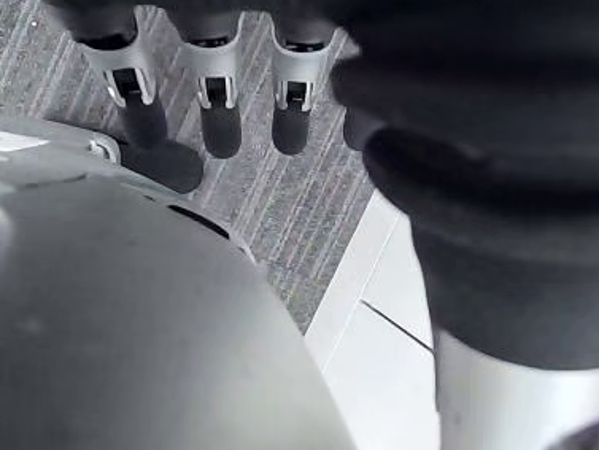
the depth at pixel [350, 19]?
2.4 in
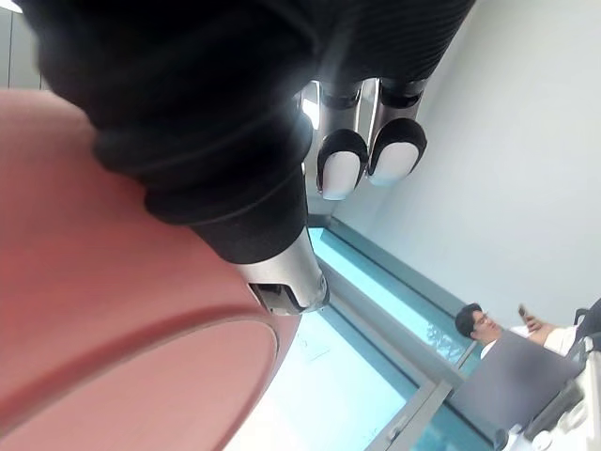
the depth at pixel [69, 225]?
2.4 in
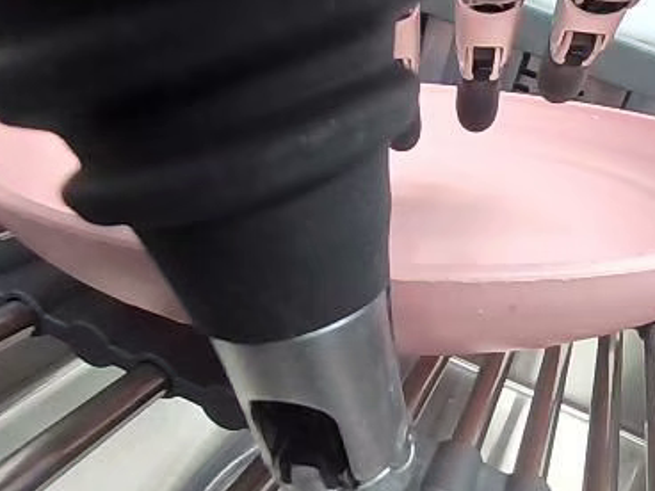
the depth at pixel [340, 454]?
2.6 in
